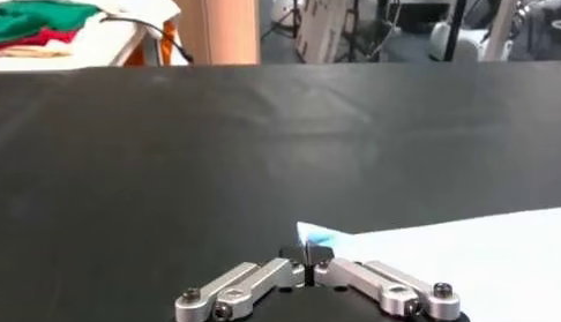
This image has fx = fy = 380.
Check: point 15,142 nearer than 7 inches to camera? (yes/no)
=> no
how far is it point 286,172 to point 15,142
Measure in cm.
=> I'd say 25.2 centimeters.
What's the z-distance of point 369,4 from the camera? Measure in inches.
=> Maybe 86.2 inches.
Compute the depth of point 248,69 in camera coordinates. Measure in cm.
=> It's 49.3 centimeters away.
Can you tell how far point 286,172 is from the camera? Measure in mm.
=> Point 286,172 sits about 311 millimeters away.
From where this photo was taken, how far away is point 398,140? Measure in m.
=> I'd estimate 0.354 meters.
